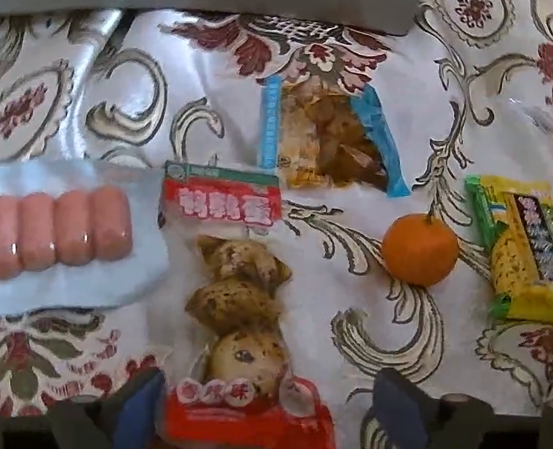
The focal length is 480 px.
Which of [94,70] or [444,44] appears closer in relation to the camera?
[94,70]

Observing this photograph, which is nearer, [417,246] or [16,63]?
[417,246]

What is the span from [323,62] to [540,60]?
16.7 cm

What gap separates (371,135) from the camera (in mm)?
261

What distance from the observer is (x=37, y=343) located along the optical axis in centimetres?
16.3

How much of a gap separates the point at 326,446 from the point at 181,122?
16.7cm

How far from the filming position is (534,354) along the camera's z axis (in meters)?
0.170

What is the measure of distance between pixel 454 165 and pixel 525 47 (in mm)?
121

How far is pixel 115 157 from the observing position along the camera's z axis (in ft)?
0.677

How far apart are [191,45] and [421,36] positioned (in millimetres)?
166

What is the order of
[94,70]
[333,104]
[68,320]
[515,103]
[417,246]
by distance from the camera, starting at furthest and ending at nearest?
[515,103] > [333,104] > [94,70] > [417,246] > [68,320]

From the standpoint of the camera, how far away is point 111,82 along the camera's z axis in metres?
0.228

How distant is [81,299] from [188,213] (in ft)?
0.214

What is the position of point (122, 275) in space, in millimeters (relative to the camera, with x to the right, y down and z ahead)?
(-64, 21, 188)

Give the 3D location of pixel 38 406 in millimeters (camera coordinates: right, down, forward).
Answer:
(-85, 64, 145)

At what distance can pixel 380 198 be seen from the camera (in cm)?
26.8

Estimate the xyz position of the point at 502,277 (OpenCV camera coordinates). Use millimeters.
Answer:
(109, 24, 211)

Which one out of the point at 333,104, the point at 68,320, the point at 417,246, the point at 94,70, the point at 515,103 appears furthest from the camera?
the point at 515,103

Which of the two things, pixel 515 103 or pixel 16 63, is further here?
pixel 515 103

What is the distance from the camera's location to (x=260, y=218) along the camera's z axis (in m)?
0.231

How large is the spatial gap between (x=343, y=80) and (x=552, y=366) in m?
0.198

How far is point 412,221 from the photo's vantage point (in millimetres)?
218

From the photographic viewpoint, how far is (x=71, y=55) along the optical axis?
0.232 metres
